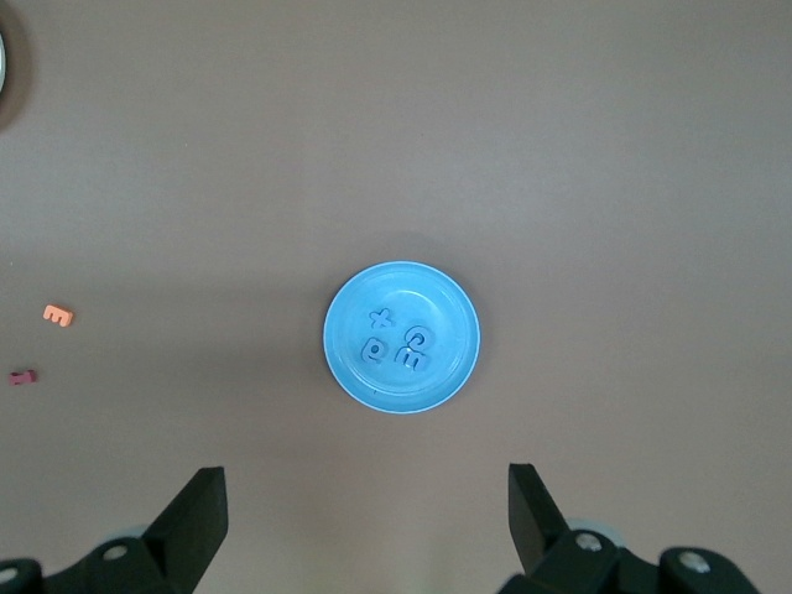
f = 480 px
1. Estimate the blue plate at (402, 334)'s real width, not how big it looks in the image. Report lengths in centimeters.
19.6
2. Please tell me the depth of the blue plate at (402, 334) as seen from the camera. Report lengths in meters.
0.625
